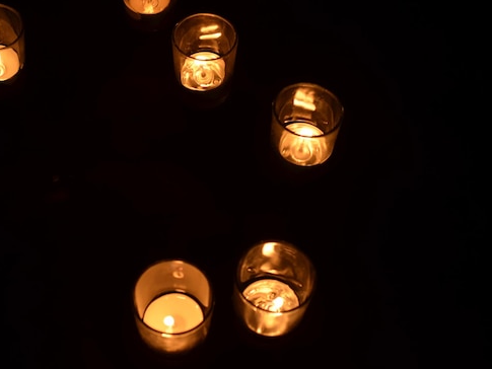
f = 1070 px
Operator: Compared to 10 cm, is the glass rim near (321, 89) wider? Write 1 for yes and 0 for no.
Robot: 0
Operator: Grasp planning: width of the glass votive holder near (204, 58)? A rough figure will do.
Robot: 5 cm
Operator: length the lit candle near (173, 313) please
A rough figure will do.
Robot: 4 cm
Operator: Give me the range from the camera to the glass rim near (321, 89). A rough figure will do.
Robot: 84 cm
